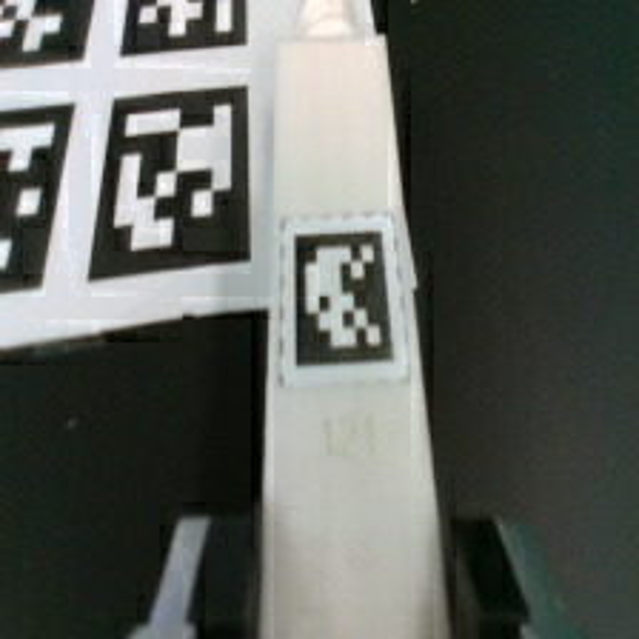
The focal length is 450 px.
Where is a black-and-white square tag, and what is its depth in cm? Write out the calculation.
Position in the image: (175, 166)
Opposite edges: (105, 185), (247, 182)
Size in the image = √((247 - 105)² + (185 - 182)²) = 142 px
Real size ≈ 4.8 cm
Distance = focal length × real size / size in the image = 450 × 4.8 / 142 = 15.2 cm
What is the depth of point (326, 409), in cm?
8.2
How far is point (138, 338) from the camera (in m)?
0.133
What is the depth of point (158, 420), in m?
0.124
